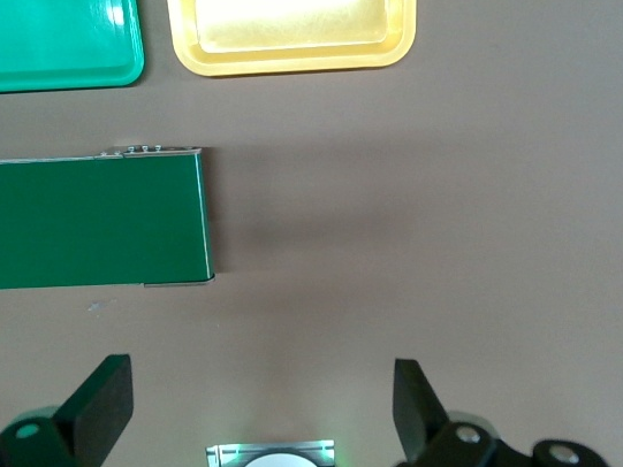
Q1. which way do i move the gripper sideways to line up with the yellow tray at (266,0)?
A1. Left.

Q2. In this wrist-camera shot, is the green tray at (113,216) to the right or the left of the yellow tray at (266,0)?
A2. Left.

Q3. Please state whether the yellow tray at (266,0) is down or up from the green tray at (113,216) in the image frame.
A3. Up.

